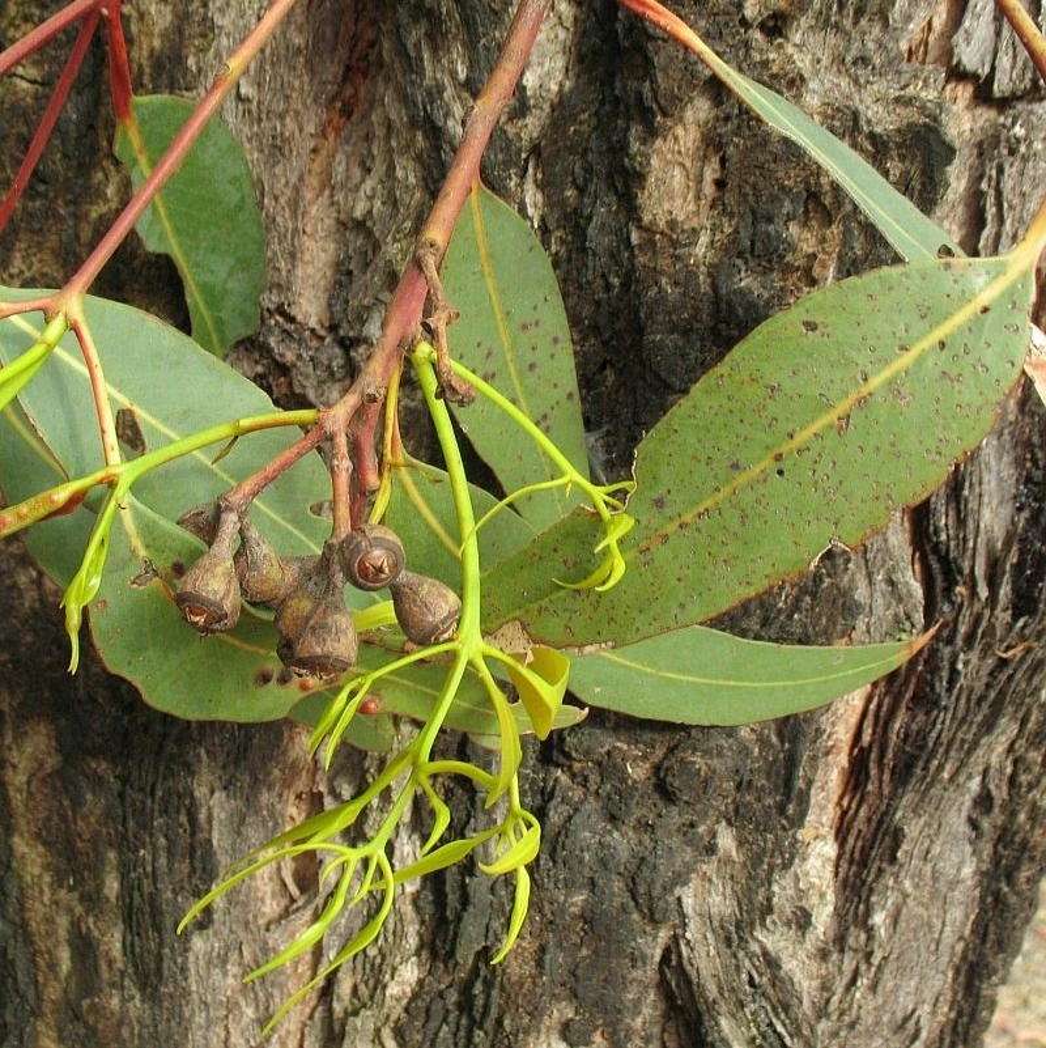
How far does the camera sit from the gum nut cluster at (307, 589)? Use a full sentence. The z-distance from the camera to the gum nut cluster at (307, 589) is 10.5 in.
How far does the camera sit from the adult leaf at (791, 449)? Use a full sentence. The z-distance from the camera to the adult leaf at (791, 449) is 11.1 in.
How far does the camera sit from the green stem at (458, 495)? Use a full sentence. The z-distance from the camera to the green stem at (458, 495) is 10.1 in.
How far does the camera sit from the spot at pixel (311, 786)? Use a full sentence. The z-distance from the camera to the spot at pixel (311, 786) is 14.4 in.
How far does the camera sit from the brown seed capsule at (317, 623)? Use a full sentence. The z-distance from the camera to the brown seed capsule at (317, 623) is 10.2 in.
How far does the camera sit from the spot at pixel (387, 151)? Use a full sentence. The z-distance from the camera to the spot at pixel (387, 151) is 13.6 in.
